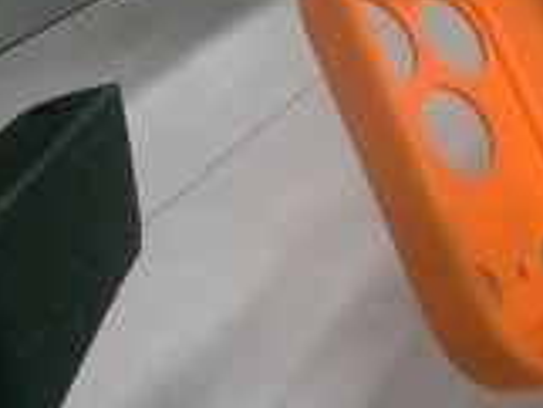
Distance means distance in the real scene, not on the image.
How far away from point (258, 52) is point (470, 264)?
142 millimetres

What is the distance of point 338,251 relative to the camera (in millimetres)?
199

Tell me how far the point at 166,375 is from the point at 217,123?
2.80 inches

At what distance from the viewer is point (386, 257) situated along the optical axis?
20.2 cm

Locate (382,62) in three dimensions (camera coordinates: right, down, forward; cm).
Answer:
(1.5, -1.9, 9.8)

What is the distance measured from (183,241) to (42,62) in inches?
2.39

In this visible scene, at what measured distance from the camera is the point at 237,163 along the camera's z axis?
0.663 ft

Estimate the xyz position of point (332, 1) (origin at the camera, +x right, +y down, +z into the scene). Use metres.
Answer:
(0.009, -0.028, 0.100)

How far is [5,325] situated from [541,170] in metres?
0.090

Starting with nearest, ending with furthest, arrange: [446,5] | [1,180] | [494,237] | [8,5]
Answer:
[1,180], [494,237], [446,5], [8,5]

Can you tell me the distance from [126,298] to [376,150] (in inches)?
3.80

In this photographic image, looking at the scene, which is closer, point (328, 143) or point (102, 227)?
point (102, 227)

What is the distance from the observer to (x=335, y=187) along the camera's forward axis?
0.682 ft

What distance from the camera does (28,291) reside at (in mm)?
79

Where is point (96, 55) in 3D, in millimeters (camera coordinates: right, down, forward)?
(-47, -40, 204)

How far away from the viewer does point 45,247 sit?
0.082 m

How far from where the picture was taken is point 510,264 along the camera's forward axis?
111mm

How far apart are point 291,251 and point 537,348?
0.318 ft

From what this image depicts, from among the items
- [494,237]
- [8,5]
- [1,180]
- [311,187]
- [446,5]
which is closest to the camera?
[1,180]

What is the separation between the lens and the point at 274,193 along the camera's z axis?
0.660 ft

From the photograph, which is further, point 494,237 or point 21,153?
point 494,237

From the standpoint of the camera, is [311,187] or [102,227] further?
[311,187]

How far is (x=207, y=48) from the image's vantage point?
21.6 centimetres
